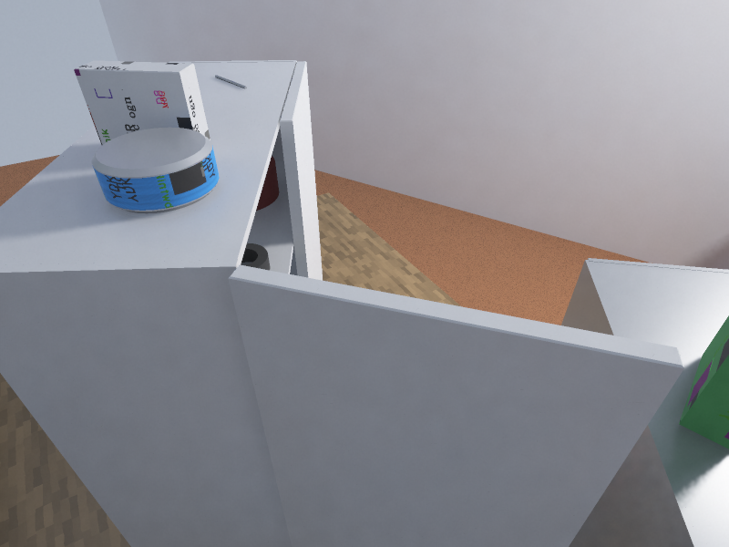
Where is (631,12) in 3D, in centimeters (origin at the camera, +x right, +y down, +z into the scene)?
(127.5, -124.9, 219.9)

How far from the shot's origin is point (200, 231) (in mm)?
316

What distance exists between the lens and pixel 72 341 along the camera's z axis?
1.040 ft

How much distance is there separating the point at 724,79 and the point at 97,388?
9.173 ft

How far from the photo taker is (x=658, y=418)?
0.35 metres

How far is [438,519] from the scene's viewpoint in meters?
0.38

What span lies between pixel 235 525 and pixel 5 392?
779mm

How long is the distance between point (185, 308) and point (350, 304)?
0.387 feet

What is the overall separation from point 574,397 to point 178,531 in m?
0.46

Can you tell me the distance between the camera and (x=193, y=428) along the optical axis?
0.39m

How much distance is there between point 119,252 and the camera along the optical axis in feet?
0.97

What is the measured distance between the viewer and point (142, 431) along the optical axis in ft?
1.26

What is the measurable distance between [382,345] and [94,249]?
0.646 feet

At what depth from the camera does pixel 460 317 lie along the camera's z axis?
0.25 m

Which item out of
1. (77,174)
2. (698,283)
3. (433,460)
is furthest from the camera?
(698,283)

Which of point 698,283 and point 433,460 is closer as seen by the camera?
point 433,460

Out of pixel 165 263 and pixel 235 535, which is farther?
pixel 235 535

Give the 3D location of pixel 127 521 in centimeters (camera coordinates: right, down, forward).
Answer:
(-24.9, 26.1, 48.3)

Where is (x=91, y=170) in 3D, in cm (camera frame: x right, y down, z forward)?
(-23.1, -8.7, 39.0)

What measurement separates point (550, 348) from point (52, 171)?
1.345 feet

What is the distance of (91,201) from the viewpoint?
0.35 meters

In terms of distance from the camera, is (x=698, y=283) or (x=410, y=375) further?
(x=698, y=283)

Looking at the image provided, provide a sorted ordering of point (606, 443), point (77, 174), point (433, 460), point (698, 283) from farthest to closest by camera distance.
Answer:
point (698, 283), point (77, 174), point (433, 460), point (606, 443)
